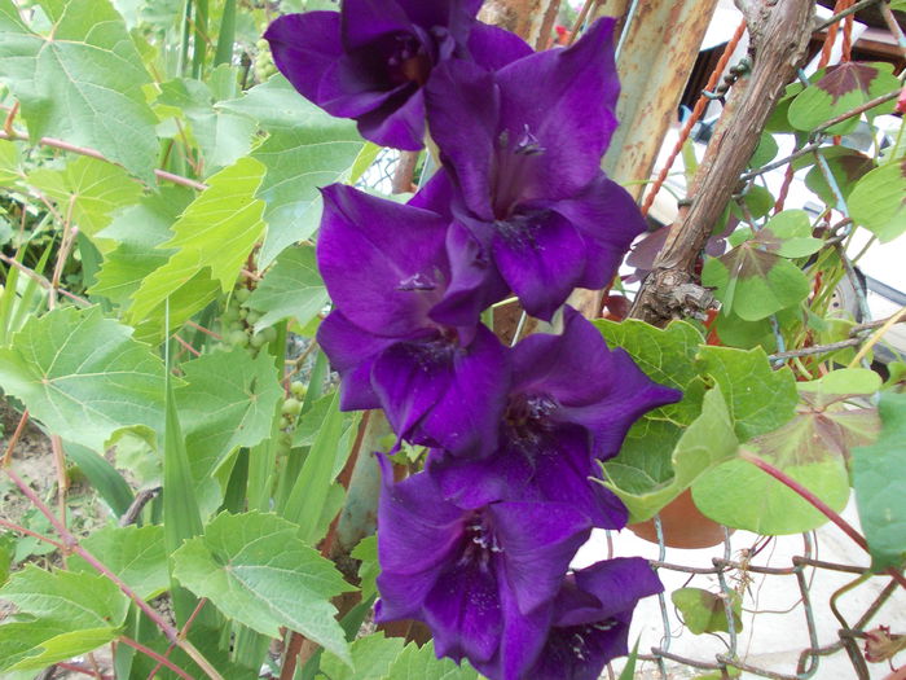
(1) What's the depth of the terracotta pot near (682, 526) in this frame?
Solution: Roughly 25.2 inches.
(2) Looking at this photo, what's the depth of the grape vine leaf near (295, 158)?
Solution: I'd estimate 19.8 inches.
(3) Determine whether the point at (48, 377) or the purple gladiolus flower near (536, 167) is closer to the camera.
Solution: Should be the purple gladiolus flower near (536, 167).
(4) Give me the depth of the purple petal near (563, 109).
Solution: It's about 13.7 inches away.
(5) depth from camera for the point at (898, 488)
Solution: Depth: 12.8 inches.
(6) how far away is the point at (467, 496) from the camera in this shot
Solution: I'd say 14.2 inches.
(7) What is the true 3D distance from the terracotta pot near (682, 526) to the grape vine leaf near (295, 158)?
Solution: That's roughly 13.7 inches.
(8) How far is the purple petal near (563, 109) located from the purple gladiolus flower near (536, 167)?
Solution: 0.9 inches
